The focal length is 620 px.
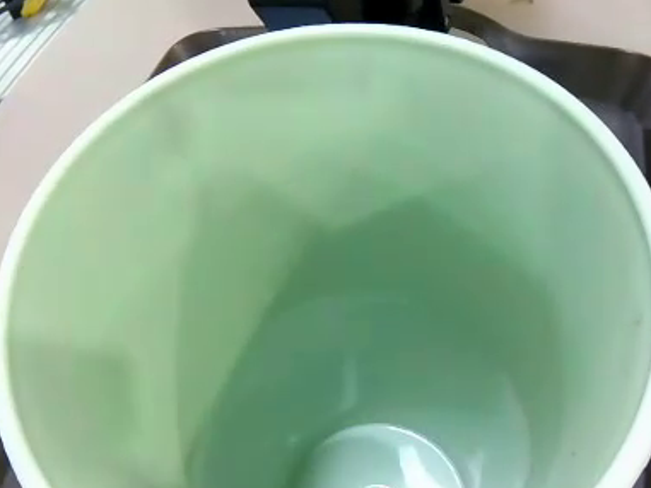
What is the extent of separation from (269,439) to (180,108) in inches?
3.76

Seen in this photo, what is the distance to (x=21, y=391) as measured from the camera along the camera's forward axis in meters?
0.080

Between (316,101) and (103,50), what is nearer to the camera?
(316,101)

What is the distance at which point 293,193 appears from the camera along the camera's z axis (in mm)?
132

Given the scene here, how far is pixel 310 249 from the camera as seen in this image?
5.59 inches

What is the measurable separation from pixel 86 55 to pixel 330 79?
0.376 m

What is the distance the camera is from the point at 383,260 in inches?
5.66

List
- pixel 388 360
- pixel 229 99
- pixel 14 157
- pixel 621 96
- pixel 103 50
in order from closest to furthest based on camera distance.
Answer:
1. pixel 229 99
2. pixel 388 360
3. pixel 621 96
4. pixel 14 157
5. pixel 103 50

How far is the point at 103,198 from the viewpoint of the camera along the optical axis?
0.106 metres

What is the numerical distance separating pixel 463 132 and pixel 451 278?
0.040 metres

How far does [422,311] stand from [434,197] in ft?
0.120

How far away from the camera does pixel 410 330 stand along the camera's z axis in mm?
157

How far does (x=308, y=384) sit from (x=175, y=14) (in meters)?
0.358

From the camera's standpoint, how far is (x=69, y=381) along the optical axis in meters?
0.095

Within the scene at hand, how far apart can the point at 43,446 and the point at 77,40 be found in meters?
0.440

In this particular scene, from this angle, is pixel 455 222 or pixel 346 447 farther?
pixel 346 447

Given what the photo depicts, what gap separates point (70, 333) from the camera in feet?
0.325

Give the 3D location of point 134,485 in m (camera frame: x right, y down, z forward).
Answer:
(-0.034, 0.042, 0.100)

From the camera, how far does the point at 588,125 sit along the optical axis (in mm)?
89

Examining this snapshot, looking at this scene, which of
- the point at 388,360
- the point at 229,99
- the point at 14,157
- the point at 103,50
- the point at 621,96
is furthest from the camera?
the point at 103,50

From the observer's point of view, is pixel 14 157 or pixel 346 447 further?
pixel 14 157

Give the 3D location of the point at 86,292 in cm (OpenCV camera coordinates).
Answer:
(-4.2, 0.8, 10.4)

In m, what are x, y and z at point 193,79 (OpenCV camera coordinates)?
(-0.024, -0.030, 0.109)
